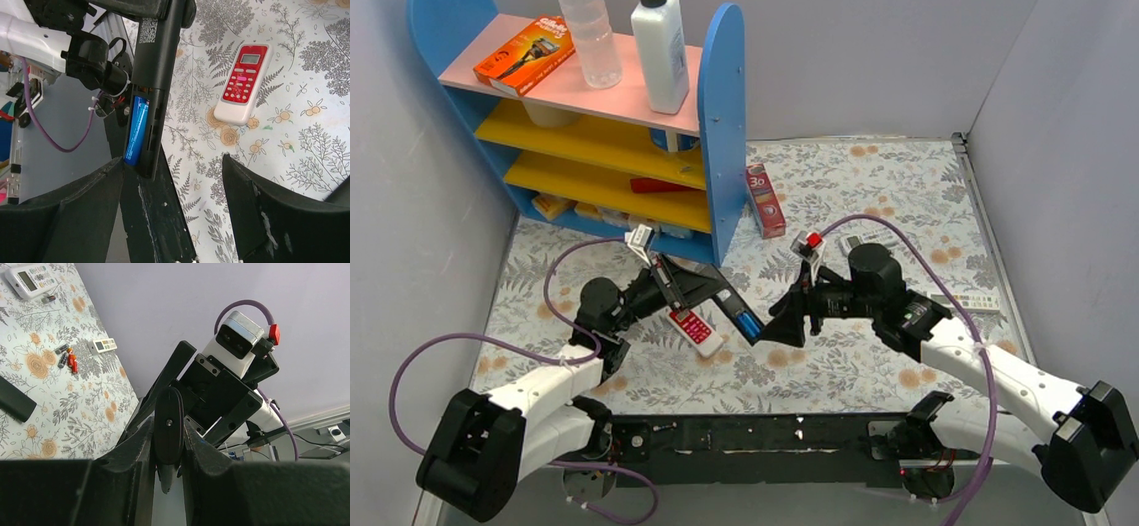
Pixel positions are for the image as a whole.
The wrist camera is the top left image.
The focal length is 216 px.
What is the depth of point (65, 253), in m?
0.072
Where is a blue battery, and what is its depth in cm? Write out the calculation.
Location: (136, 128)
Endpoints: (131, 165), (142, 97)
Size in pixels = sqrt((142 - 131)^2 + (165 - 97)^2) = 69 px
Physical size: about 4.5 cm
Distance from the camera = focal length * physical size / size in pixels = 216 * 4.5 / 69 = 14.1 cm
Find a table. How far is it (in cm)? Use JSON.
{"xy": [306, 137], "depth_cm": 27.1}
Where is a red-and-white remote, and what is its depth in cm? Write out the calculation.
Location: (243, 82)
Endpoints: (228, 122), (260, 43)
Size in pixels = sqrt((260 - 228)^2 + (122 - 43)^2) = 85 px
Physical size: about 13.1 cm
Distance from the camera = focal length * physical size / size in pixels = 216 * 13.1 / 85 = 33.3 cm
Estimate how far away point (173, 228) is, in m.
0.336
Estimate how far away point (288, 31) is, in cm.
32.5
